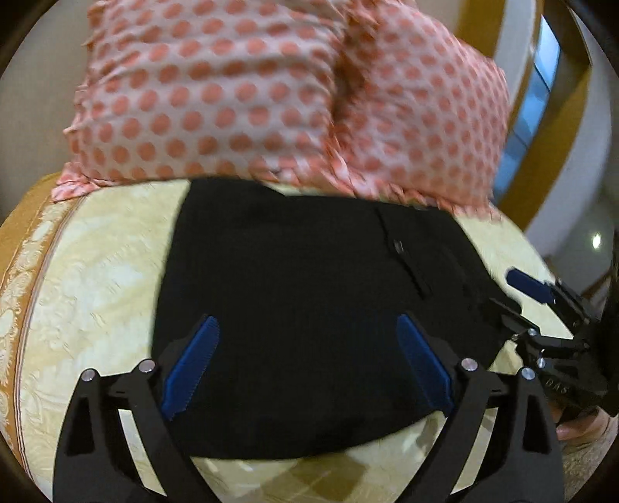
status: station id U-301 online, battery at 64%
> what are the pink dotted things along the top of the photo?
polka-dot pillows
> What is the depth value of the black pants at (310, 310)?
About 165 millimeters from the camera.
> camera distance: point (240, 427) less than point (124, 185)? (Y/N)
Y.
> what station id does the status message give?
U-301
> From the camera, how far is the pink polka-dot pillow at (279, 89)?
The camera is 260 millimeters from the pink polka-dot pillow at (279, 89).
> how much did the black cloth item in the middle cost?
can't tell from the photo
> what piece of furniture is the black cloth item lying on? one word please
bed
